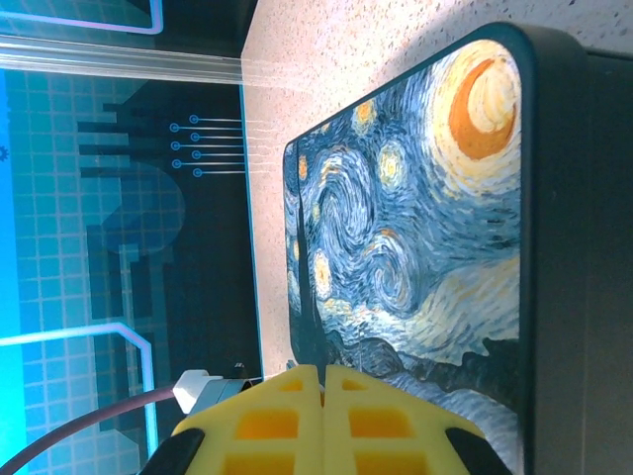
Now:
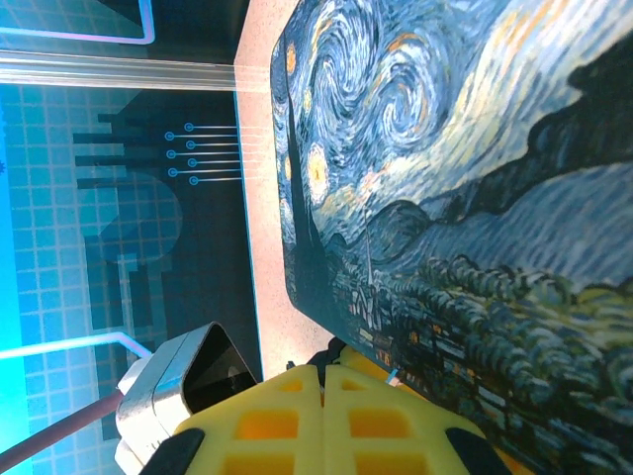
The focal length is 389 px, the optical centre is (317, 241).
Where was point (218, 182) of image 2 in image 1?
[221, 175]
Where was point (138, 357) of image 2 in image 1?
[138, 348]
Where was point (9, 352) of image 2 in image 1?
[8, 340]
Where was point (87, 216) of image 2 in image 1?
[90, 205]
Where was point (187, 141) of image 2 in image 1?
[192, 132]
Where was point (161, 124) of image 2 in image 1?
[166, 115]
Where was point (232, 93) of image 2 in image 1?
[238, 86]
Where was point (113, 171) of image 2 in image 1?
[117, 161]
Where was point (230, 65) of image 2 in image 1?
[237, 59]
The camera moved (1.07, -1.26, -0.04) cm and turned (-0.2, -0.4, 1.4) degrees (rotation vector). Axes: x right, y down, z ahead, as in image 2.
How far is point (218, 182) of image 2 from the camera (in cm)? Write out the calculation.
Match in image 1: (221, 175)
Lens distortion: small
With the camera's turn undone = (221, 175) rotated by (0.2, 0.4, -1.4) degrees = (222, 176)
Parallax in y = 176 - 182 = -6 px, too small to triangulate
Depth by eye ~ 80.0 cm
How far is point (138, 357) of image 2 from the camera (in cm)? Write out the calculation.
Match in image 1: (138, 348)
Lens distortion: small
With the camera's turn undone = (138, 348) rotated by (0.2, 0.4, -1.4) degrees = (144, 350)
Parallax in y = 350 - 357 = -7 px, too small to triangulate
Depth by eye ~ 73.1 cm
